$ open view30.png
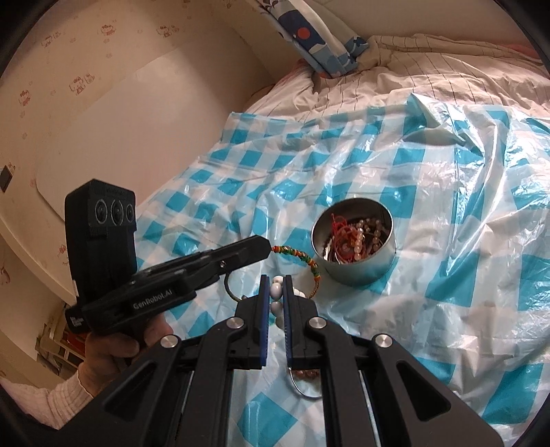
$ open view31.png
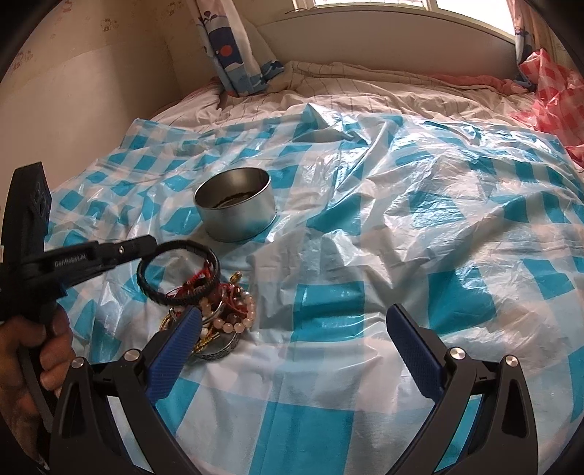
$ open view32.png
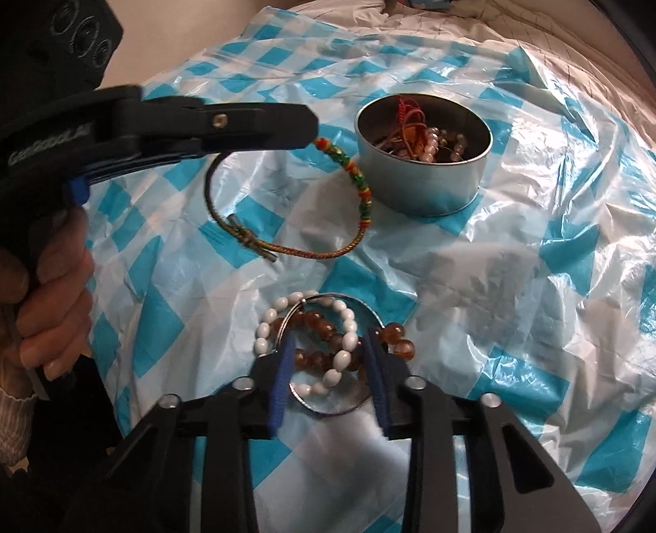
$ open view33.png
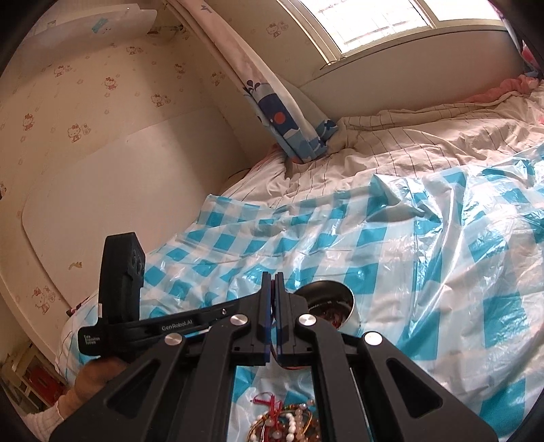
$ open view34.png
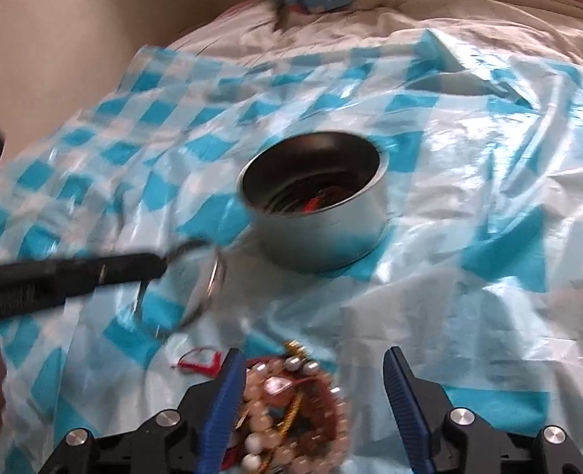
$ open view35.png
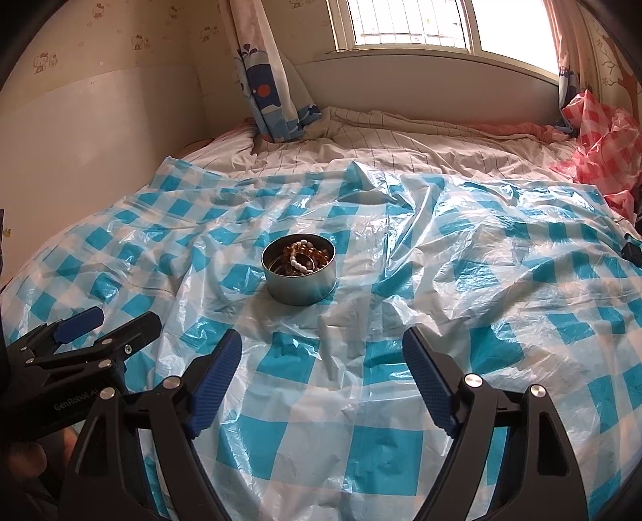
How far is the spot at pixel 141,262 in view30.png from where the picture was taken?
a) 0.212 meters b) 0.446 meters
b) 0.446 meters
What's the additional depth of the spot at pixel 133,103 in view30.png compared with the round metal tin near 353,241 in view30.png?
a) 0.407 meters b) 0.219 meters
a) 0.407 meters
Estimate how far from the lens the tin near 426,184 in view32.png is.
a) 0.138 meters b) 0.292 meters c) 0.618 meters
a) 0.138 meters
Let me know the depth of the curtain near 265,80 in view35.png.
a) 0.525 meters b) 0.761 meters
b) 0.761 meters
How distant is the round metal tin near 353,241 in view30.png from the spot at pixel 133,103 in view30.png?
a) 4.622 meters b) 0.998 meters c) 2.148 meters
b) 0.998 meters
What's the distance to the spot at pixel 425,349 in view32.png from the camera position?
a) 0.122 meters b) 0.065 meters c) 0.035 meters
a) 0.122 meters
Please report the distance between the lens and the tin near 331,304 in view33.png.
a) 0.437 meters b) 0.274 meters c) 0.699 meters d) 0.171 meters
b) 0.274 meters
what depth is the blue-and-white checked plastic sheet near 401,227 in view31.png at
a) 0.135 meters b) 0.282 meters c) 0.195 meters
c) 0.195 meters
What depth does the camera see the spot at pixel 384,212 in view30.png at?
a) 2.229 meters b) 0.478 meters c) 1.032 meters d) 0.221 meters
d) 0.221 meters
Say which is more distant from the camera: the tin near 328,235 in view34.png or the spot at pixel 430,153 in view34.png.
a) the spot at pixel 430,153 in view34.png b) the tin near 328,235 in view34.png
a) the spot at pixel 430,153 in view34.png
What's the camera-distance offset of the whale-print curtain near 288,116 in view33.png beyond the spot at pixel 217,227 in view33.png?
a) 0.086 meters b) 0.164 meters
b) 0.164 meters
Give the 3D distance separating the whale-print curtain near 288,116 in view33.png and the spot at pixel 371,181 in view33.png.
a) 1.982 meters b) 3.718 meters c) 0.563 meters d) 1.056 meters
c) 0.563 meters
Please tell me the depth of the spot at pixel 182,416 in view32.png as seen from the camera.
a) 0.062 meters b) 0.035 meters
a) 0.062 meters
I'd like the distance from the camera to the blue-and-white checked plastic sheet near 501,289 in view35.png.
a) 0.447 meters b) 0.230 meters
b) 0.230 meters
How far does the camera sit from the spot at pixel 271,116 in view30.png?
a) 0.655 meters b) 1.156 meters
a) 0.655 meters
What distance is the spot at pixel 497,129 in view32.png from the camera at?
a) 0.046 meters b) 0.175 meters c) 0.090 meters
b) 0.175 meters
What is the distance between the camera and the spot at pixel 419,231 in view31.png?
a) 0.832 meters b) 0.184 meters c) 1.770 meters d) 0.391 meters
b) 0.184 meters
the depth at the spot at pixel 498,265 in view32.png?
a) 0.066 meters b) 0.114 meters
b) 0.114 meters
